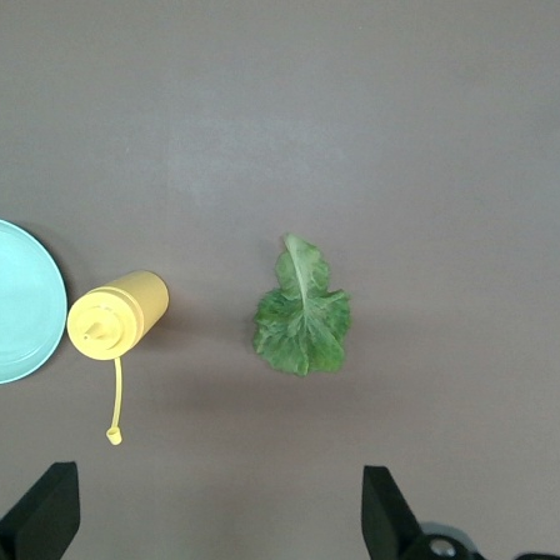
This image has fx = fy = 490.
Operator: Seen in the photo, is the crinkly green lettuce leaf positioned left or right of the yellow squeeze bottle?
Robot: Right.
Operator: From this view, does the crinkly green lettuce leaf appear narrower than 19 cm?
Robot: Yes.
